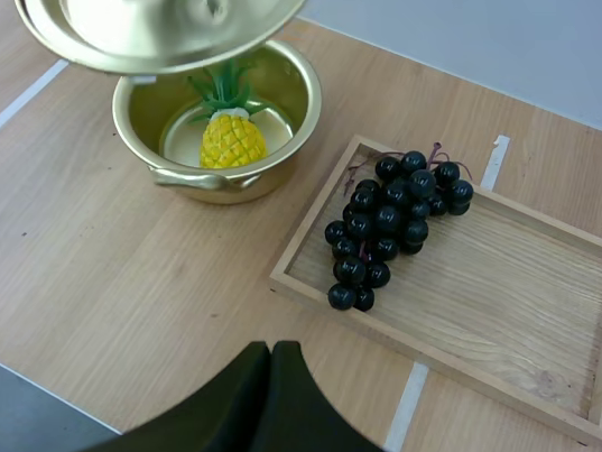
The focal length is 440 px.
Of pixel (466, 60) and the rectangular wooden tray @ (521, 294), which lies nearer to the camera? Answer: The rectangular wooden tray @ (521, 294).
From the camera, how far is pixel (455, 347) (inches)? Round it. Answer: 13 in.
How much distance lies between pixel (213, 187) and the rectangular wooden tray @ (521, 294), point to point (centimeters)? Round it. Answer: 26 cm.
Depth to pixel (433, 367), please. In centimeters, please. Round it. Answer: 32 cm.
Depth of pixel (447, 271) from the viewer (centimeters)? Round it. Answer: 35 cm.
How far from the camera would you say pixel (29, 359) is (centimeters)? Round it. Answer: 33 cm.
